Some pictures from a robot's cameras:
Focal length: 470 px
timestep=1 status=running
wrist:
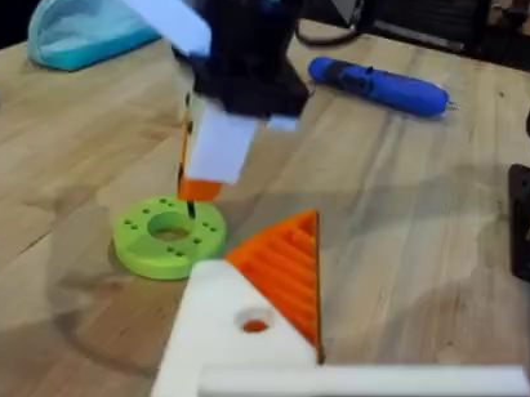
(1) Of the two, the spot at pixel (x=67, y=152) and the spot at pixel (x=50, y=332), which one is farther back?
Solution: Given the spot at pixel (x=67, y=152) and the spot at pixel (x=50, y=332), the farther one from the lens is the spot at pixel (x=67, y=152).
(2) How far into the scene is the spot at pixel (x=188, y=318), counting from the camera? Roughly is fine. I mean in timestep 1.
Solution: The z-distance from the camera to the spot at pixel (x=188, y=318) is 0.12 m.
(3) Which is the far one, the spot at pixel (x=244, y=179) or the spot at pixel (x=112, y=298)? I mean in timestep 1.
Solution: For the spot at pixel (x=244, y=179) versus the spot at pixel (x=112, y=298), the deeper object is the spot at pixel (x=244, y=179).
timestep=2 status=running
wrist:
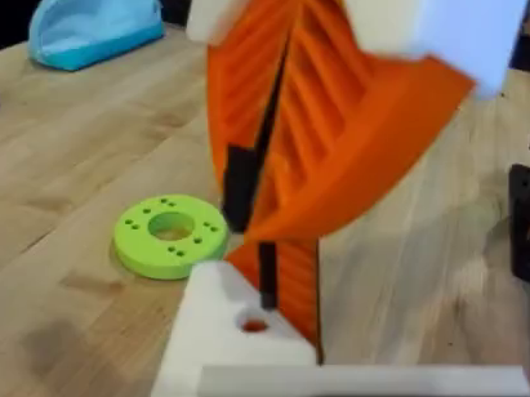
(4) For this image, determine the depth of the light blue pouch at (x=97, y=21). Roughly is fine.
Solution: The light blue pouch at (x=97, y=21) is at a depth of 0.68 m.
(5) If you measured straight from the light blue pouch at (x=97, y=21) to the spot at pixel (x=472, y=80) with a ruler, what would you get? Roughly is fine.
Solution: The vector from the light blue pouch at (x=97, y=21) to the spot at pixel (x=472, y=80) has a length of 0.68 m.
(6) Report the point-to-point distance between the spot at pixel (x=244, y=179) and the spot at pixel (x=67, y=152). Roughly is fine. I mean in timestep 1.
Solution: Taking depth into account, the spot at pixel (x=244, y=179) and the spot at pixel (x=67, y=152) are 0.18 m apart.
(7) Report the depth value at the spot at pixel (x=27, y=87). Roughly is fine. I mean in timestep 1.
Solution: Along the camera's viewing axis, the spot at pixel (x=27, y=87) is 0.61 m out.
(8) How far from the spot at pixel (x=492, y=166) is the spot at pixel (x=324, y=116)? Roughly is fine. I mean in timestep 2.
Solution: Going straight from the spot at pixel (x=324, y=116) to the spot at pixel (x=492, y=166) covers 0.51 m.
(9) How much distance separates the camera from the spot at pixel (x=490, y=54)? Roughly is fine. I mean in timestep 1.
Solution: The distance from the camera to the spot at pixel (x=490, y=54) is 1.56 m.
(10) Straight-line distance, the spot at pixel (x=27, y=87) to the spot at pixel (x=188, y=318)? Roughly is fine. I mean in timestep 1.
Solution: The spot at pixel (x=188, y=318) lies at a distance from the spot at pixel (x=27, y=87) of about 0.59 m.
